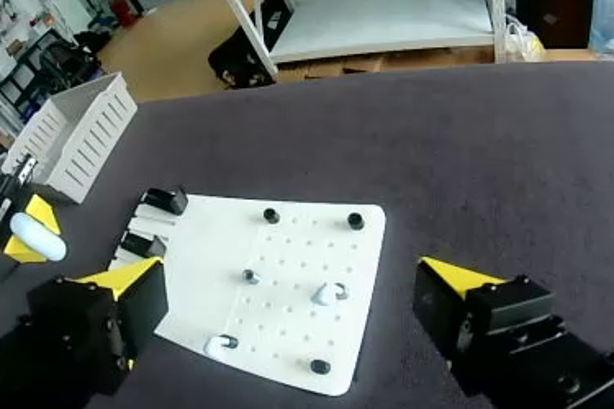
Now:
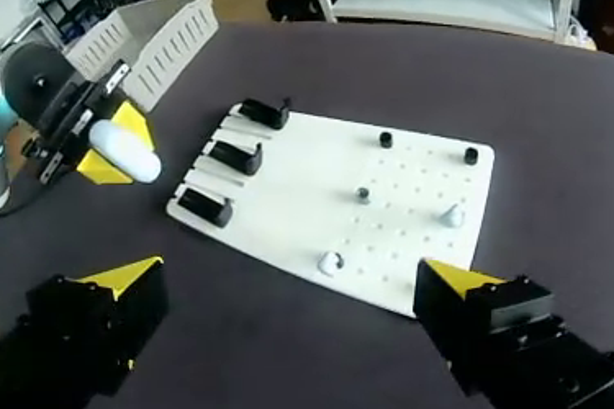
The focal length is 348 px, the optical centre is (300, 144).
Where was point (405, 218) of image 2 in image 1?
[291, 294]
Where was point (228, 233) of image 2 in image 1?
hidden
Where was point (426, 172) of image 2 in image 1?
[311, 244]
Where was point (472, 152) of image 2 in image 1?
[355, 218]
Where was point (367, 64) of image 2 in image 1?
[260, 133]
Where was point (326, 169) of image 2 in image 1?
[220, 250]
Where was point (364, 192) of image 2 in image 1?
[249, 273]
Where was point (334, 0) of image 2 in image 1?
[271, 48]
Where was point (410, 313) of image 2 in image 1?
[302, 387]
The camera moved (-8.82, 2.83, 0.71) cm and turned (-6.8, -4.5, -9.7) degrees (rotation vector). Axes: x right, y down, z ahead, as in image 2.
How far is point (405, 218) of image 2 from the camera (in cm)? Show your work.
In image 1: (291, 294)
Lens distortion: too large to triangulate
Estimated depth ≈ 26.7 cm
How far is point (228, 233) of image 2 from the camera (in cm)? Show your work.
In image 1: hidden, so can't triangulate
Estimated depth ≈ 31.3 cm
